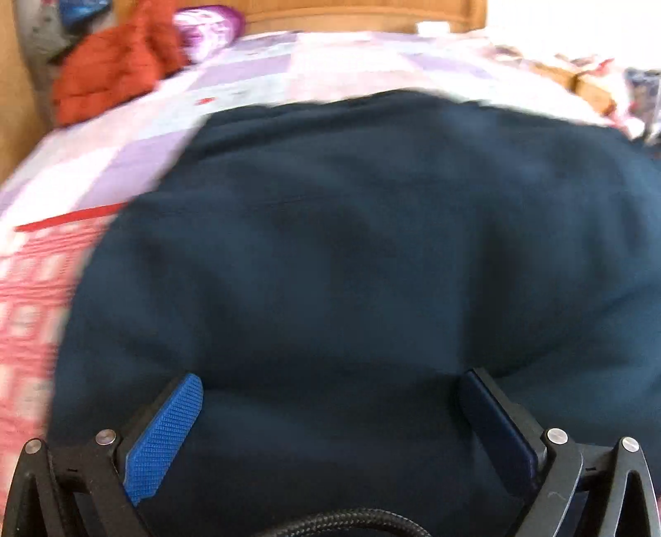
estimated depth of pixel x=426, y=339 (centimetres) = 12.4
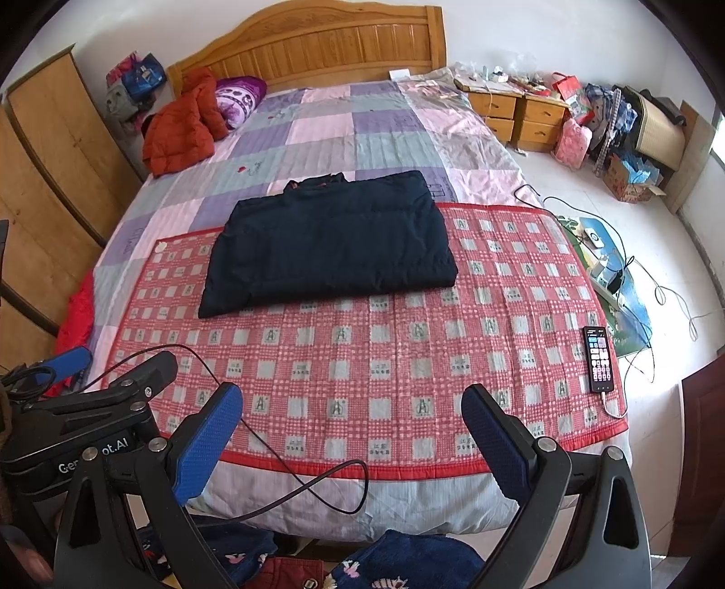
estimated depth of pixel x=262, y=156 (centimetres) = 112.1
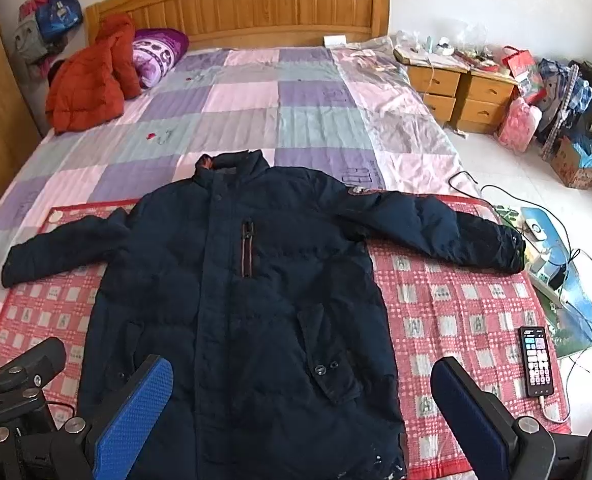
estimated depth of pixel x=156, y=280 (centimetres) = 64.7
